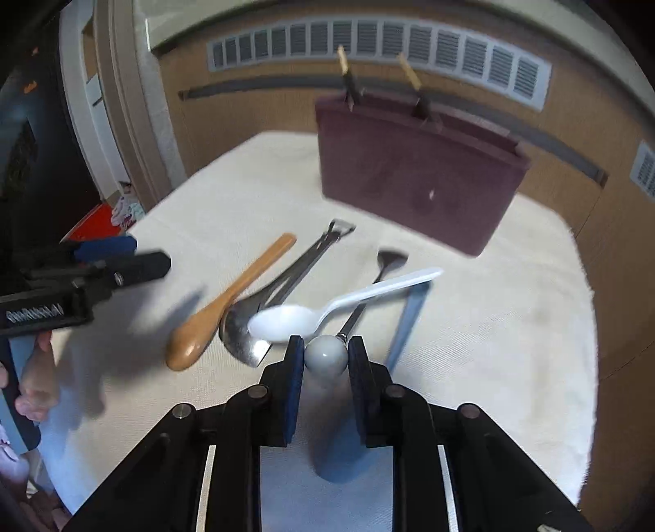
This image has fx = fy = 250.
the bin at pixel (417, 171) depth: 18 cm
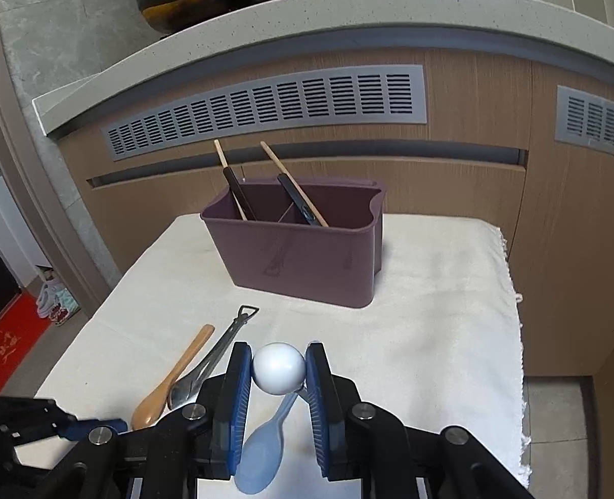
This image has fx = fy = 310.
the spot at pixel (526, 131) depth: 32 cm
